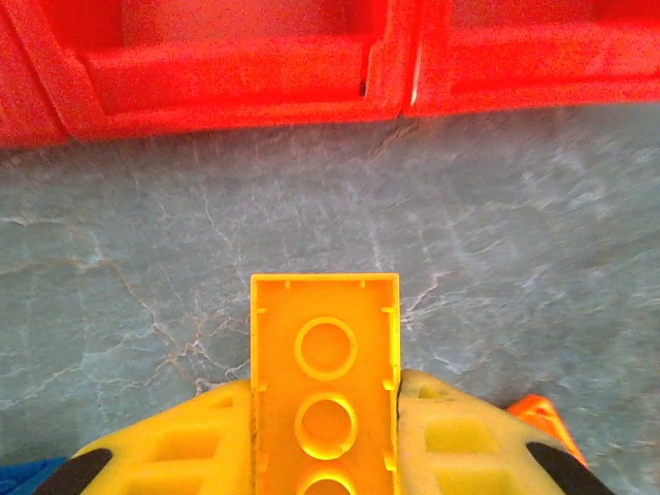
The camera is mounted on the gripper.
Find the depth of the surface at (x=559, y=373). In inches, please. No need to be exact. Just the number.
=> 7
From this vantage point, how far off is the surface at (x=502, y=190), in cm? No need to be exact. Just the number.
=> 18
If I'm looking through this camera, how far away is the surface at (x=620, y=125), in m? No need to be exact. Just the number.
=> 0.19
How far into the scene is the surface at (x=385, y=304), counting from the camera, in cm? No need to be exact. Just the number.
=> 9
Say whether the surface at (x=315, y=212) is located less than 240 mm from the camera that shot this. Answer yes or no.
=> yes
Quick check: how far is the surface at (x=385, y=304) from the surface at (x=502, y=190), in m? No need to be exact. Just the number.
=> 0.12
